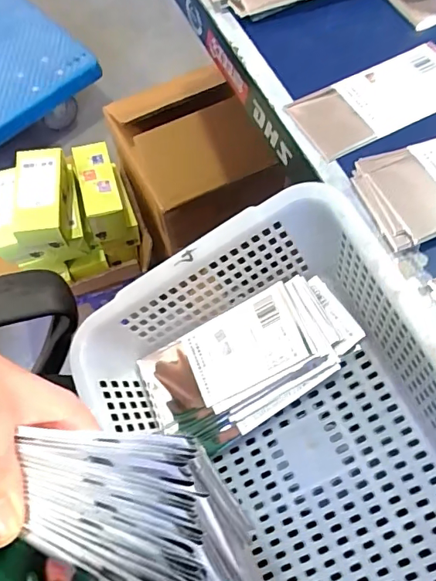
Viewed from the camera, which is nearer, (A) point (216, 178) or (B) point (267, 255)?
(B) point (267, 255)

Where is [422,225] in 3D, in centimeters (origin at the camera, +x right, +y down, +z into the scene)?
(14.4, -4.5, 33.9)

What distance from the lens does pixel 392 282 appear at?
32.7cm

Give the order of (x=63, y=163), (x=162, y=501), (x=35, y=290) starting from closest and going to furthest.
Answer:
(x=162, y=501), (x=35, y=290), (x=63, y=163)

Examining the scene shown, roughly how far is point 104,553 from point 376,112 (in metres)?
0.379

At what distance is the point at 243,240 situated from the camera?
394 millimetres

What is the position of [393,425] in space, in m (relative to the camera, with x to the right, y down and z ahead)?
(0.145, 0.112, 0.393)

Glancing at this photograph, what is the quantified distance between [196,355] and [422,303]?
0.197 metres

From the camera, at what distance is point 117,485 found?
0.194 m

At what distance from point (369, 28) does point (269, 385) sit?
1.118 ft

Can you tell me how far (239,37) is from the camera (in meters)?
0.458

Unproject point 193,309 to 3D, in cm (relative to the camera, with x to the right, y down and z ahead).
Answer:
(-2.2, 1.8, 44.1)

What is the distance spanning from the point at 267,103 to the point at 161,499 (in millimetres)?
355

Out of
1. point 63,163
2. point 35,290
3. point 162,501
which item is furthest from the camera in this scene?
point 63,163

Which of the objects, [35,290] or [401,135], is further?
[35,290]

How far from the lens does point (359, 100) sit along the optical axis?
0.411 meters

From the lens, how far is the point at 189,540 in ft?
0.584

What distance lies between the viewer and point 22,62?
4.570 ft

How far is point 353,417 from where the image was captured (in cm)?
40.8

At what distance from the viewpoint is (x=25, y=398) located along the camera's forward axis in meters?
0.236

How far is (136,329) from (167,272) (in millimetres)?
67

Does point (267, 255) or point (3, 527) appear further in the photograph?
point (267, 255)

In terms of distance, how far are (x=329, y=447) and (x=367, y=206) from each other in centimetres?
20.3
